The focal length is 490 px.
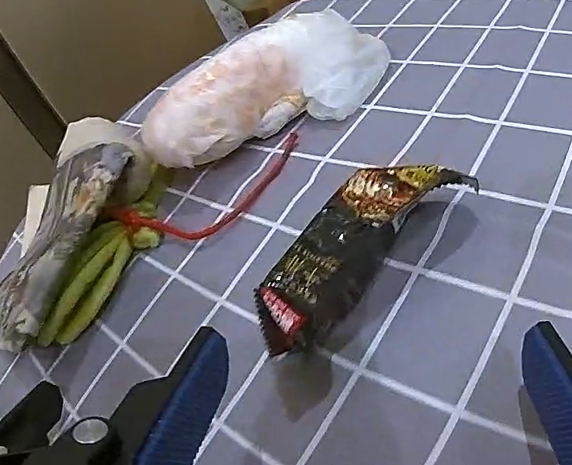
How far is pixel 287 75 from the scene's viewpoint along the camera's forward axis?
0.757ft

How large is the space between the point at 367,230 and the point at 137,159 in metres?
0.129

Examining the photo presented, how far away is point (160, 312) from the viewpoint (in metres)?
0.199

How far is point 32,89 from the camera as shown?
2.482ft

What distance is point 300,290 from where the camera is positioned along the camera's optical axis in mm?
157

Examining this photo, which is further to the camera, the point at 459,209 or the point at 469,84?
the point at 469,84

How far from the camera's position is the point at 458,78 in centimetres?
21.3

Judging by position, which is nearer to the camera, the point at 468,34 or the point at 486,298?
the point at 486,298

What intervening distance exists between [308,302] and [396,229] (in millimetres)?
37

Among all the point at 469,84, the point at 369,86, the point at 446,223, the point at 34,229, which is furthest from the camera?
the point at 34,229

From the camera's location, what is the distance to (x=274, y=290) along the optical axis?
164 millimetres

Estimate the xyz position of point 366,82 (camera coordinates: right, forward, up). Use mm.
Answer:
(38, 231, 73)

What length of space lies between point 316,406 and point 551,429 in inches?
2.92

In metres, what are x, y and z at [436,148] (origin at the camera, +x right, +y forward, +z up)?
(0.060, 0.189, 0.034)

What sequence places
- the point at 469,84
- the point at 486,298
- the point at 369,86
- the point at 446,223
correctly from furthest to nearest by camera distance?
the point at 369,86 → the point at 469,84 → the point at 446,223 → the point at 486,298

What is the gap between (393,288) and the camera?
15.7 centimetres

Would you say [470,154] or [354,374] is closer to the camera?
[354,374]

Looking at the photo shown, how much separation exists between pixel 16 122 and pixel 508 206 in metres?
0.809

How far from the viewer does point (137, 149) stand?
0.779 ft

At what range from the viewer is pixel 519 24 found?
0.727ft

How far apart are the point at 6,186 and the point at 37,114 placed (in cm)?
13.5

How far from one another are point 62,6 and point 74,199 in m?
0.725

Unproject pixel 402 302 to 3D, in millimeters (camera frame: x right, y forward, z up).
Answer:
(36, 152, -22)
